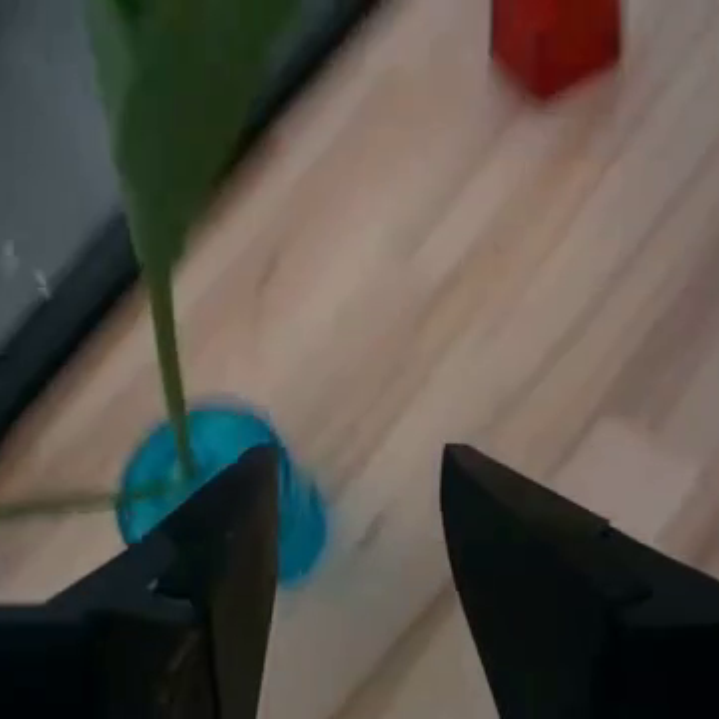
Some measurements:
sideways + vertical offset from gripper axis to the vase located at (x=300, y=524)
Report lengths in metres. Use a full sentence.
You point straight at the vase located at (x=300, y=524) after moving 0.013 m left and 0.094 m down.
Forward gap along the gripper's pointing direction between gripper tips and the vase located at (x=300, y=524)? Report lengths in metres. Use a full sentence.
The gripper's remaining advance to be level with the vase located at (x=300, y=524) is 0.127 m.
